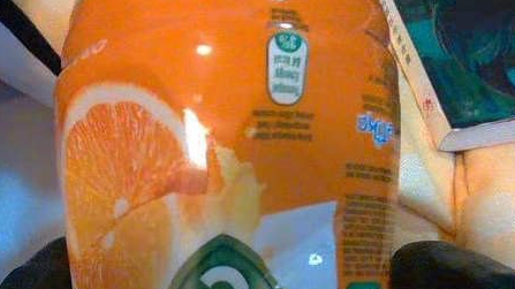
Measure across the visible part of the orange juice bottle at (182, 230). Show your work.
Real span ≈ 5.4 cm
Edges: (67, 246), (395, 201)
Span in the image = sqrt((395 - 67)^2 + (246 - 201)^2) = 331 px
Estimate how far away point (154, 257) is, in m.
0.065
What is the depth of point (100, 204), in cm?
6.9
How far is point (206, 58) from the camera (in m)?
0.065
